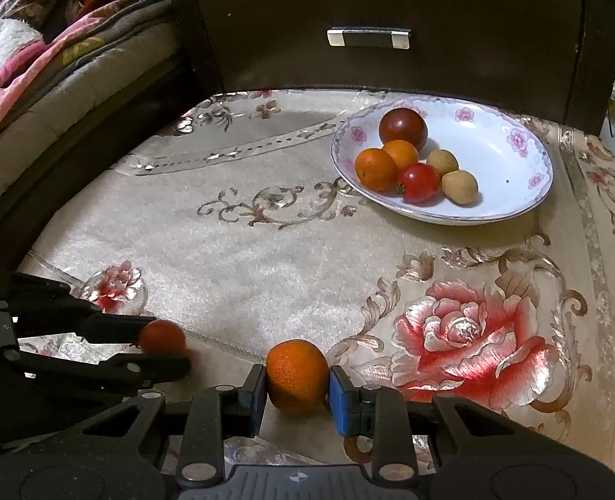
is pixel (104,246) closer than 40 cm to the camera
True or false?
True.
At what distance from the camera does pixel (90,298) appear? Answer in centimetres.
23.6 cm.
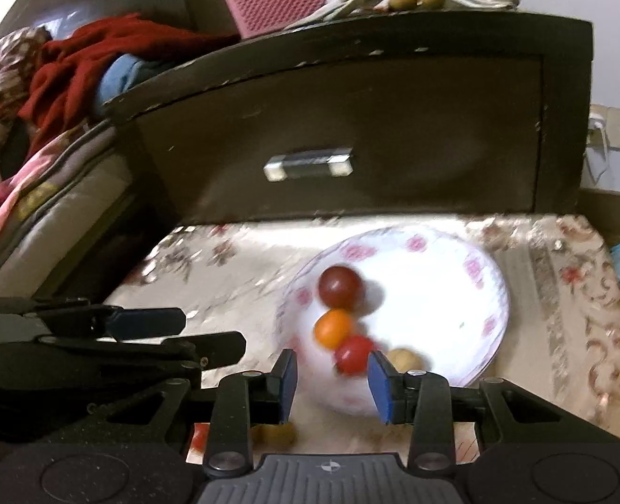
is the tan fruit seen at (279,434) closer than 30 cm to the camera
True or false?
True.
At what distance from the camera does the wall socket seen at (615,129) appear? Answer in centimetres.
46.3 cm.
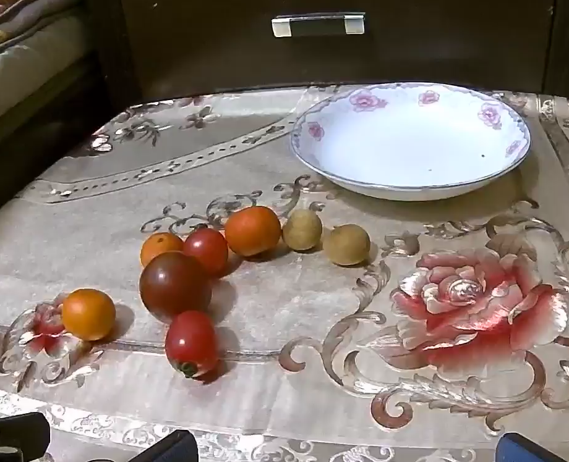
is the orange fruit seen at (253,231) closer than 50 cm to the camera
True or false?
True.
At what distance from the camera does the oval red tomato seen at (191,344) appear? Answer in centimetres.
21.2 cm.
